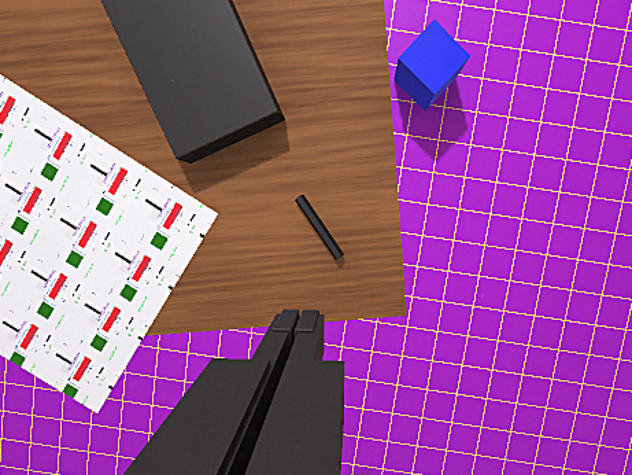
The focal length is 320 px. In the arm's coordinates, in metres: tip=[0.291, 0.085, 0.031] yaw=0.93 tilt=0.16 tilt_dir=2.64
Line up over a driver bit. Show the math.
Driver bit: pixel (318, 227)
Spot straight below the gripper: (330, 279)
Offset right in the picture ~ -0.010 m
Offset up in the picture ~ 0.044 m
Picture right, in the arm's axes = (cos(yaw), sin(yaw)) = (cos(0.93), sin(0.93)) = (0.598, 0.802)
Picture up, in the arm's axes = (-sin(yaw), cos(yaw)) = (-0.802, 0.598)
Move = offset right * picture right + offset up * picture up = -0.010 * (0.598, 0.802) + 0.044 * (-0.802, 0.598) = (-0.041, 0.018) m
New position = tip + move = (0.291, 0.085) + (-0.041, 0.018) = (0.250, 0.103) m
Distance to move = sqrt((-0.041)**2 + 0.018**2) = 0.045 m
Lined up to begin with (within 0.02 m)? 0.045 >= 0.02, so no
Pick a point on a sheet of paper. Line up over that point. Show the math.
Sheet of paper: pixel (70, 243)
Spot straight below the gripper: (330, 279)
Offset right in the picture ~ -0.222 m
Offset up in the picture ~ 0.025 m
Picture right, in the arm's axes = (cos(yaw), sin(yaw)) = (cos(0.93), sin(0.93)) = (0.598, 0.802)
Picture up, in the arm's axes = (-sin(yaw), cos(yaw)) = (-0.802, 0.598)
Move = offset right * picture right + offset up * picture up = -0.222 * (0.598, 0.802) + 0.025 * (-0.802, 0.598) = (-0.153, -0.163) m
New position = tip + move = (0.291, 0.085) + (-0.153, -0.163) = (0.138, -0.078) m
Distance to move = sqrt((-0.153)**2 + (-0.163)**2) = 0.224 m
Lined up to begin with (within 0.02 m)? 0.224 >= 0.02, so no
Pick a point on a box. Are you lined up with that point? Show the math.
Box: pixel (181, 30)
Spot straight below the gripper: (330, 279)
Offset right in the picture ~ -0.111 m
Offset up in the picture ~ 0.187 m
Picture right, in the arm's axes = (cos(yaw), sin(yaw)) = (cos(0.93), sin(0.93)) = (0.598, 0.802)
Picture up, in the arm's axes = (-sin(yaw), cos(yaw)) = (-0.802, 0.598)
Move = offset right * picture right + offset up * picture up = -0.111 * (0.598, 0.802) + 0.187 * (-0.802, 0.598) = (-0.216, 0.023) m
New position = tip + move = (0.291, 0.085) + (-0.216, 0.023) = (0.075, 0.108) m
Distance to move = sqrt((-0.216)**2 + 0.023**2) = 0.217 m
Lined up (within 0.02 m)? 0.217 >= 0.02, so no
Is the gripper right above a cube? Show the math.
Cube: pixel (429, 65)
Spot straight below the gripper: (330, 279)
Offset right in the picture ~ 0.070 m
Offset up in the picture ~ 0.160 m
Picture right, in the arm's axes = (cos(yaw), sin(yaw)) = (cos(0.93), sin(0.93)) = (0.598, 0.802)
Picture up, in the arm's axes = (-sin(yaw), cos(yaw)) = (-0.802, 0.598)
Move = offset right * picture right + offset up * picture up = 0.070 * (0.598, 0.802) + 0.160 * (-0.802, 0.598) = (-0.086, 0.152) m
New position = tip + move = (0.291, 0.085) + (-0.086, 0.152) = (0.205, 0.237) m
Distance to move = sqrt((-0.086)**2 + 0.152**2) = 0.175 m
Lined up (within 0.02 m)? 0.175 >= 0.02, so no
